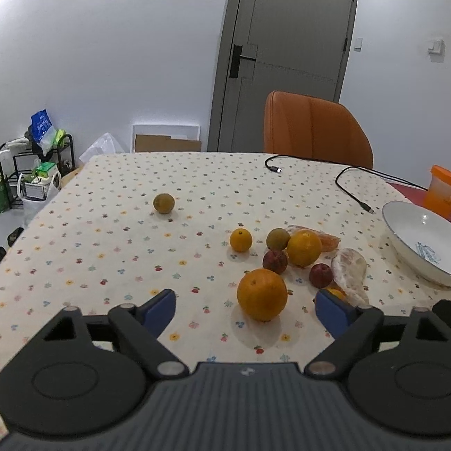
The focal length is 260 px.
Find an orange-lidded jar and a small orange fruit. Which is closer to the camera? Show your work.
Orange-lidded jar: pixel (447, 187), depth ~ 43.5 cm
Small orange fruit: pixel (262, 295), depth ~ 19.6 cm
Compare the depths: 19.6 < 43.5
Answer: small orange fruit
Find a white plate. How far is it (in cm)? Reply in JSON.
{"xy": [430, 243], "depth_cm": 35.5}
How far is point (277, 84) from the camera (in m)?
1.52
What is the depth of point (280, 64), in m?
1.44
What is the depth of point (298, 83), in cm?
152.9
